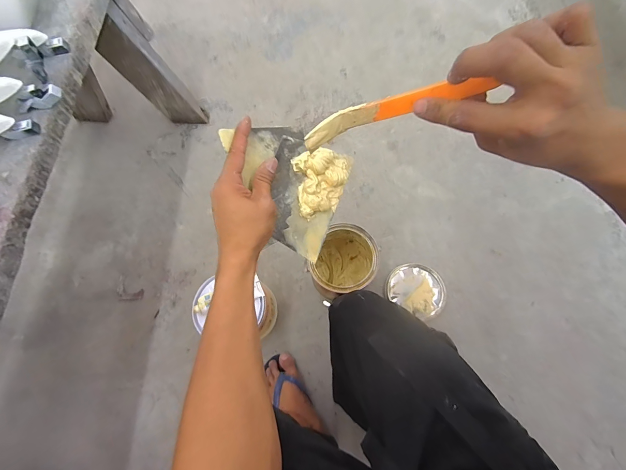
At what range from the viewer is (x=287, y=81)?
1.08 meters

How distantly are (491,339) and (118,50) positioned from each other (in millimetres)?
1188

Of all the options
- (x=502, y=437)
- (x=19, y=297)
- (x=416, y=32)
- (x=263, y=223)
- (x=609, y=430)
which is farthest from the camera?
(x=416, y=32)

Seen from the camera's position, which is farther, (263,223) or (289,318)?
(289,318)

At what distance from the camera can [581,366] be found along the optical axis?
75.6 centimetres

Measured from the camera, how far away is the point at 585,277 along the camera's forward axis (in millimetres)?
852

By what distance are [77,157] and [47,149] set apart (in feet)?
1.88

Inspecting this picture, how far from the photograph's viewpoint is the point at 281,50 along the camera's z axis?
1.13m

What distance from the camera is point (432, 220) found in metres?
0.89

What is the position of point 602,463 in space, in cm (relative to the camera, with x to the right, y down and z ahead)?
(63.0, 49.6, 68.0)

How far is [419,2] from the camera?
1194mm

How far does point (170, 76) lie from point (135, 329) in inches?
27.80

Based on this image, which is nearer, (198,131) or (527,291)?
(527,291)

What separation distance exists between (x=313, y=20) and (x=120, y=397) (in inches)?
53.09

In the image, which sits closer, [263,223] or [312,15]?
[263,223]

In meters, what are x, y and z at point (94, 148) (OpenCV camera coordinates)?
(-0.719, -0.286, 1.030)

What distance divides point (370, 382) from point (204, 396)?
32.4cm

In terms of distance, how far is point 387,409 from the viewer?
18.70 inches

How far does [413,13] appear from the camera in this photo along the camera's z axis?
1.17m

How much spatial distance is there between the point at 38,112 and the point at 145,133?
49.7 centimetres

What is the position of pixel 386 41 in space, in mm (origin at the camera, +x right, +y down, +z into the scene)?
(269, -706, 1138)

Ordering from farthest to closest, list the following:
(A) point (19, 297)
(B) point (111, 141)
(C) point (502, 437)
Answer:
1. (B) point (111, 141)
2. (A) point (19, 297)
3. (C) point (502, 437)

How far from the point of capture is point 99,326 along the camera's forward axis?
836mm
